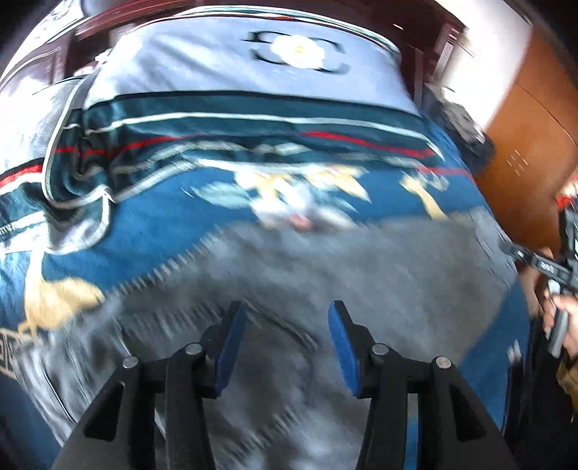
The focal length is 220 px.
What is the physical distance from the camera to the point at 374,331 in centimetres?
19.4

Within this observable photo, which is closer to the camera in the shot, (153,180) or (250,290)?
(250,290)

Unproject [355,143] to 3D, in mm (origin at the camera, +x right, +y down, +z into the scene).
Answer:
(115, -171, 323)

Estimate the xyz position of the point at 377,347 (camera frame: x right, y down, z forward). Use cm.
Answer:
(3.5, 3.8, 7.4)

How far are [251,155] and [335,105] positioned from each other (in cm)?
17.3

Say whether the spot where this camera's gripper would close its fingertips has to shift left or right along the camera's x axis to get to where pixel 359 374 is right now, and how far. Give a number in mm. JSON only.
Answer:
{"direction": "right", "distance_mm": 27}

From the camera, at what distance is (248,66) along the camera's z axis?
25.6cm

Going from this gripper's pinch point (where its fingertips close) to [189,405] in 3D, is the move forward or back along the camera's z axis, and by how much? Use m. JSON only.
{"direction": "back", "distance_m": 0.082}

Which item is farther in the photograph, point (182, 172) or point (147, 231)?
point (182, 172)

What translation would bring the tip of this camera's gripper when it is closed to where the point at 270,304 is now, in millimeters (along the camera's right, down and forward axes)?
(-12, 12, 49)

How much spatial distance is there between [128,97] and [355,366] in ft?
1.21

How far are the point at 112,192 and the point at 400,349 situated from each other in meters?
0.37

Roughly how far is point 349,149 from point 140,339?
36.8 centimetres

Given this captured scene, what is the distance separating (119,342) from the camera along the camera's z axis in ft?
0.42

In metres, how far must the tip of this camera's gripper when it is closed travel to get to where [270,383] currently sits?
0.07

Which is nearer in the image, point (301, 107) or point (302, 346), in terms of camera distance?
point (302, 346)

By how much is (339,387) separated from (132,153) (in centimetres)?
36.3

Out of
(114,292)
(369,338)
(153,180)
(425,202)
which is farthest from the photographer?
(425,202)

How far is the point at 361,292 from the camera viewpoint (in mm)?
214

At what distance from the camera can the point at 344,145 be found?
32.2 cm

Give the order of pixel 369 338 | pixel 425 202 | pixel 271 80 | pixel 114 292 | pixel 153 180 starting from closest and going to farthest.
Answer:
1. pixel 369 338
2. pixel 114 292
3. pixel 153 180
4. pixel 271 80
5. pixel 425 202

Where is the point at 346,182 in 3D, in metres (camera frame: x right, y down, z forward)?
(0.086, -0.093, 0.295)

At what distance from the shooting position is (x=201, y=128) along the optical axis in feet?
0.84

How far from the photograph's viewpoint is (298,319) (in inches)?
7.20

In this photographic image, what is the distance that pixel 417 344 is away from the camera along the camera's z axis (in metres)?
0.19

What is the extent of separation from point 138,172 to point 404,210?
372 mm

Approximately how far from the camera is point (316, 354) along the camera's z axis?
17.0 centimetres
